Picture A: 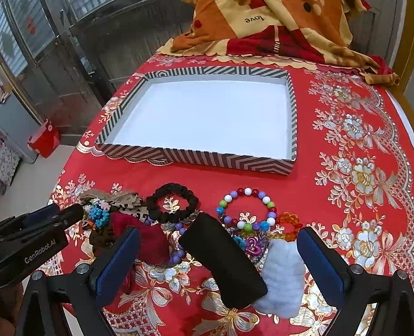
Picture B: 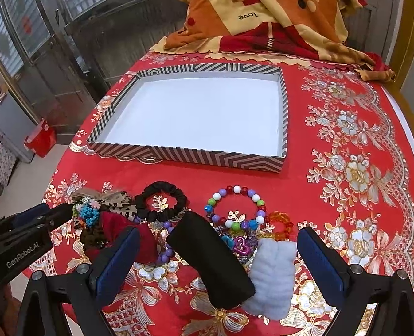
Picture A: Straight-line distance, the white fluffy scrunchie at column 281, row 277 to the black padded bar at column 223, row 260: 5.9 centimeters.
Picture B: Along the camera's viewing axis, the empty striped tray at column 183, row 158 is 26.2 centimeters out.
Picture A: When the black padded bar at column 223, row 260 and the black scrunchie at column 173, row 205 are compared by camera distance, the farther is the black scrunchie.
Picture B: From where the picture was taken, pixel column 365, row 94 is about 30.5 centimeters away.
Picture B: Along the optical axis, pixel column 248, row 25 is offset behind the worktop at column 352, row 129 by 18.3 centimeters.
